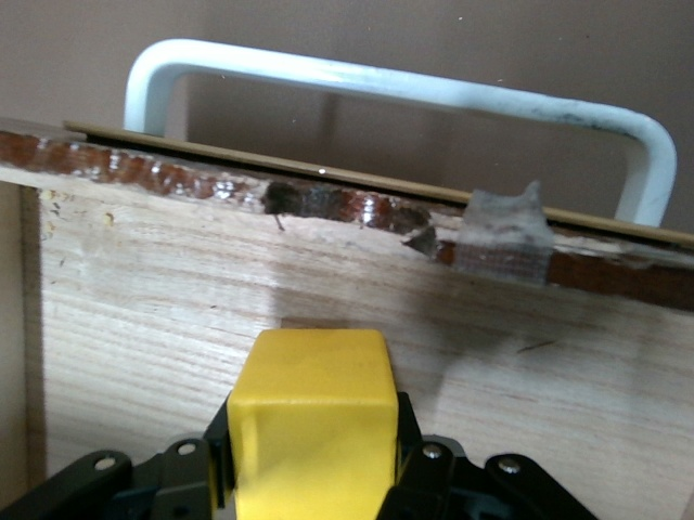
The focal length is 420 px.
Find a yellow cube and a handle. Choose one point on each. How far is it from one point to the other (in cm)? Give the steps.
Yellow cube: pixel (311, 405), depth ~ 12.1 cm
Handle: pixel (167, 60), depth ~ 13.0 cm
Difference in the image plane ~ 11.4 cm
Depth difference = 13.0 - 12.1 = 0.9 cm
Straight-line distance = sqrt(difference in the image plane**2 + depth difference**2) = sqrt(11.4**2 + 0.9**2) = 11.4 cm
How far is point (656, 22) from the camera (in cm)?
22.7
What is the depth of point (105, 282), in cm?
18.8
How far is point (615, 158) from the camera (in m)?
0.248
